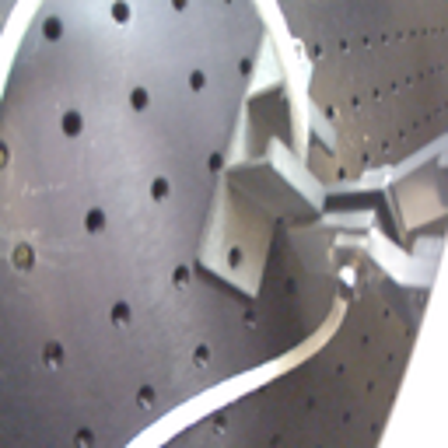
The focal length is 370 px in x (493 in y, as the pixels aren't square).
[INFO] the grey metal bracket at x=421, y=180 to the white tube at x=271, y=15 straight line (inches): 2.3
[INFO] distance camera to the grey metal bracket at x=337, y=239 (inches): 4.3
